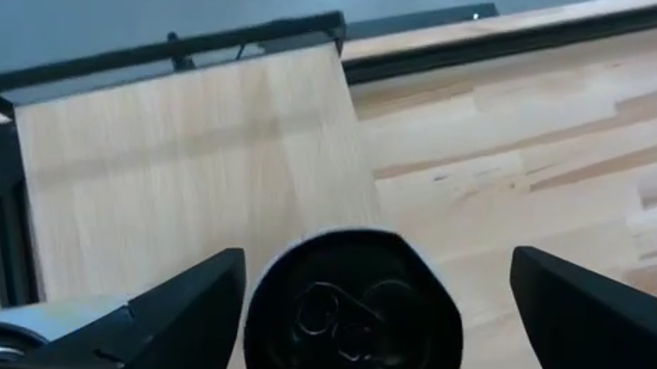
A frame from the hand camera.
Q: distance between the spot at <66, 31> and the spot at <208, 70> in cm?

130.3

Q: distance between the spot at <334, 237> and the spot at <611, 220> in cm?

42.9

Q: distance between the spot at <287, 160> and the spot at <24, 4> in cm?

144.9

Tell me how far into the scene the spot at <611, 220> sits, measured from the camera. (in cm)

44.0

